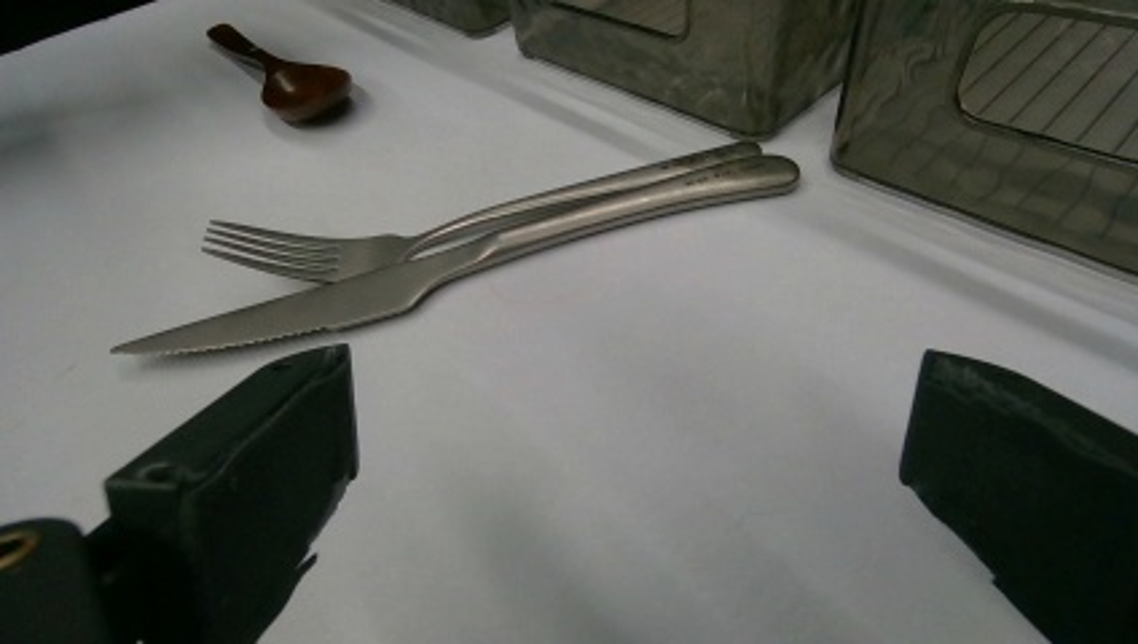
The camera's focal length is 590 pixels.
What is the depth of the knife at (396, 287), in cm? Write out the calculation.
True size ~ 20.8 cm
Endpoints: (178, 353), (795, 168)
Apparent size = sqrt((795 - 178)**2 + (353 - 168)**2) = 644 px
Depth = focal length * true size / apparent size = 590 * 20.8 / 644 = 19.1 cm
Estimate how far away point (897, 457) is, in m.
0.130
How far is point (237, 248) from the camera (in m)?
0.211
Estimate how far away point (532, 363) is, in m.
0.164
